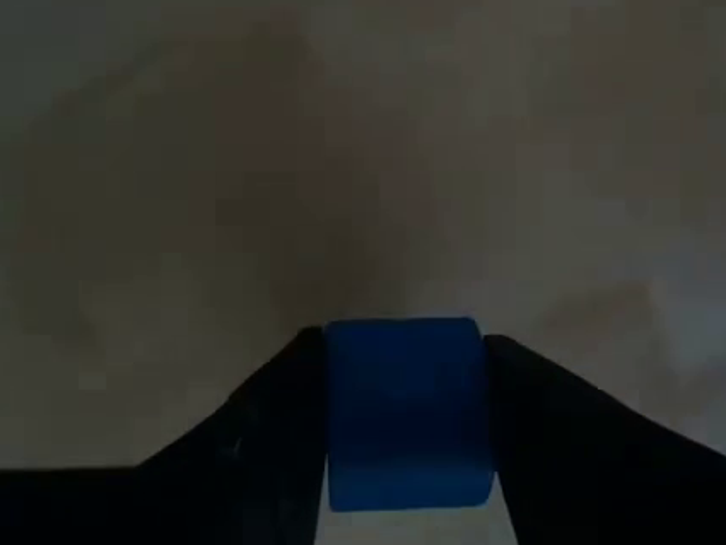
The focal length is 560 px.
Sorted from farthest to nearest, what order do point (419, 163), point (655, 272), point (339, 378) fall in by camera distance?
1. point (655, 272)
2. point (419, 163)
3. point (339, 378)

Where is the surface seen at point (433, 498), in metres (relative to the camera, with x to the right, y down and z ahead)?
(0.013, 0.042, 0.104)

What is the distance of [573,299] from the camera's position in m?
0.14

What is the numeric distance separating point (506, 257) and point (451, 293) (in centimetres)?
1.6

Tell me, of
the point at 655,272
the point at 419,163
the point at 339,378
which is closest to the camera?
the point at 339,378

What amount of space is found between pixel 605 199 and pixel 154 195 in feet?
0.34

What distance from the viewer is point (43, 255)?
0.357 feet

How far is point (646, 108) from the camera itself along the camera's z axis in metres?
0.13

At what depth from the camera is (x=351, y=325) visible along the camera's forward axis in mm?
109

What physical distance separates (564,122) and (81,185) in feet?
0.34

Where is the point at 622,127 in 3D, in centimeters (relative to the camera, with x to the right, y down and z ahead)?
(6.0, -3.4, 12.9)

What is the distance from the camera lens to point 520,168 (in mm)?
126

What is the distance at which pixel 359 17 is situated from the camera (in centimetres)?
10.7

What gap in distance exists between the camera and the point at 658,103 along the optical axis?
0.13 metres

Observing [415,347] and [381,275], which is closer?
[415,347]

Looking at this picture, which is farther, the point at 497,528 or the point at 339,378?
the point at 497,528

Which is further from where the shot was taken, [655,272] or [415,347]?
[655,272]

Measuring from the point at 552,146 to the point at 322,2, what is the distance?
60mm

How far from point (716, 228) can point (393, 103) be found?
9.4 centimetres

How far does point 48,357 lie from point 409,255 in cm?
8.1

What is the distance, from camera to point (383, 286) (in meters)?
0.13

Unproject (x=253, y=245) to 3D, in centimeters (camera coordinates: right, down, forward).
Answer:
(-2.3, -0.6, 11.8)

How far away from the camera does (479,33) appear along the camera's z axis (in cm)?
11.4
